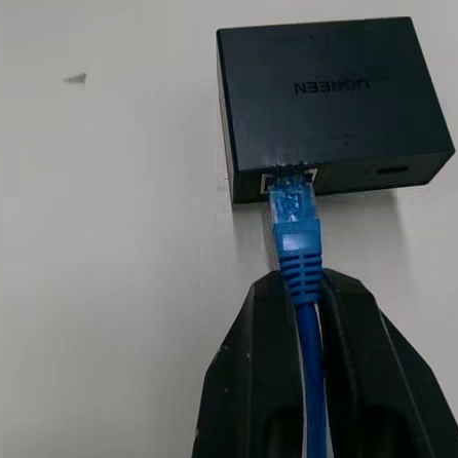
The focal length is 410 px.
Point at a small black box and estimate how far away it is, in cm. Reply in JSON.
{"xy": [333, 100], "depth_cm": 10.9}
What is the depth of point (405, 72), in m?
0.11
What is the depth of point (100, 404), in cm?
11.1
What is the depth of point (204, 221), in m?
0.13
